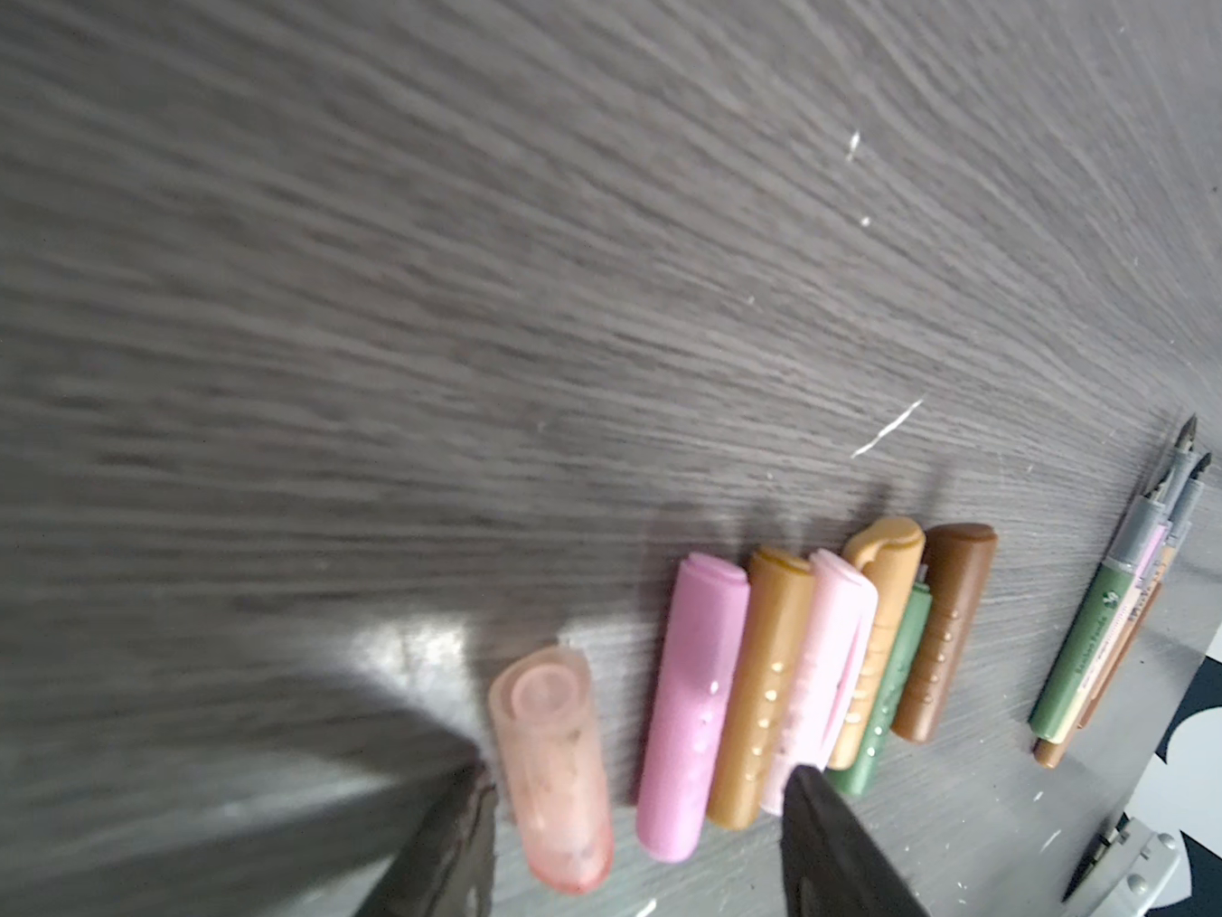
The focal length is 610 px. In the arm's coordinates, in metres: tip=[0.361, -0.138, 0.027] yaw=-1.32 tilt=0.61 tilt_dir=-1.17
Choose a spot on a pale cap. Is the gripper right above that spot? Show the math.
Pale cap: pixel (550, 765)
Where the gripper would land: (615, 792)
Offset right in the picture ≈ -0.009 m
Offset up in the picture ≈ 0.009 m
Picture right, in the arm's axes = (cos(yaw), sin(yaw)) = (cos(-1.32), sin(-1.32)) = (0.248, -0.969)
Picture up, in the arm's axes = (-sin(yaw), cos(yaw)) = (0.969, 0.248)
Move = offset right × picture right + offset up × picture up = -0.009 × (0.248, -0.969) + 0.009 × (0.969, 0.248) = (0.006, 0.011) m
Target = tip + move = (0.361, -0.138) + (0.006, 0.011) = (0.367, -0.127) m
Distance to move = √(0.006² + 0.011²) = 0.013 m
Lined up (within 0.02 m)? 0.013 < 0.02, so yes
